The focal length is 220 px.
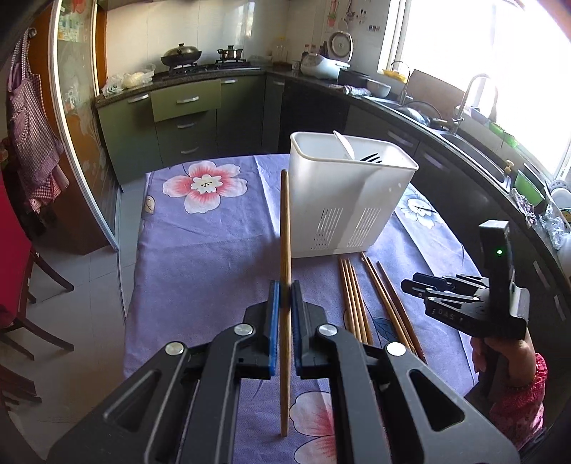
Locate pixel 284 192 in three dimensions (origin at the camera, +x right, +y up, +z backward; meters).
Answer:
(0.001, 0.029, -0.151)

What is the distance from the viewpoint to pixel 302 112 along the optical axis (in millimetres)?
1217

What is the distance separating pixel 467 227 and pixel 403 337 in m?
0.66

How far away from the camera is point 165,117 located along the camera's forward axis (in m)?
1.14

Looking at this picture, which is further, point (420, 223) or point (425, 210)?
point (425, 210)

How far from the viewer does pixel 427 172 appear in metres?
0.69

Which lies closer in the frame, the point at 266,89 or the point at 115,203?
the point at 115,203

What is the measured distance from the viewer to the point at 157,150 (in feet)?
4.47

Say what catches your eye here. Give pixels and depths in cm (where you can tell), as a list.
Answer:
- purple flowered cloth (213, 250): 30.0 cm
- white spoon (344, 144): 22.6 cm
- pink sleeve (522, 407)
- dark utensil (371, 157)
- white utensil holder (343, 200): 23.0 cm

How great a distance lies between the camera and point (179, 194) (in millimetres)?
376

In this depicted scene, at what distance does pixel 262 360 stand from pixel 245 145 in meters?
1.91

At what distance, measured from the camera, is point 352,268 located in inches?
11.81

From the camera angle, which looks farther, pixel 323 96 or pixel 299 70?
pixel 299 70

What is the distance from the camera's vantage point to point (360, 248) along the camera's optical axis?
312mm

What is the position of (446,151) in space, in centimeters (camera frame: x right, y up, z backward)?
(58.4, 29.7, -58.7)

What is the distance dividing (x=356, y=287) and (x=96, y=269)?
1.41 meters

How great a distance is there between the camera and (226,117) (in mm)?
1470

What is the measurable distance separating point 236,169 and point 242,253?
0.22 meters
